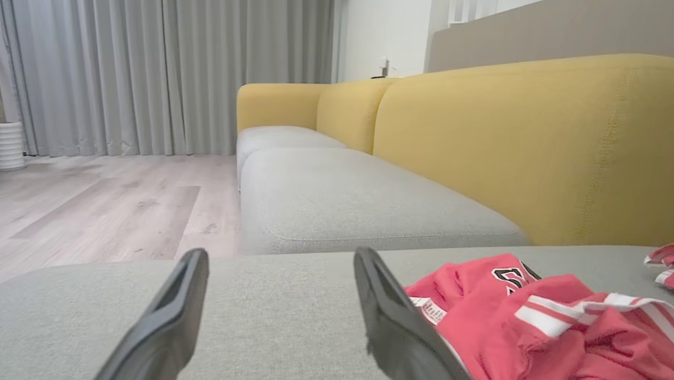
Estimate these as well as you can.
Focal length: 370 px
Query: From this vantage point, how far off is pixel (356, 28) (m)? Answer in JSON.
Result: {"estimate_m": 3.04}
Query: What's the distance from my viewpoint to pixel (70, 152) (m)? Answer in JSON.
Result: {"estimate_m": 3.30}
Query: Pixel (601, 46) closer than pixel (160, 102)? Answer in JSON.
Result: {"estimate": true}
Query: distance from camera to pixel (104, 126) (m)? Answer in JSON.
Result: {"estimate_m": 3.35}
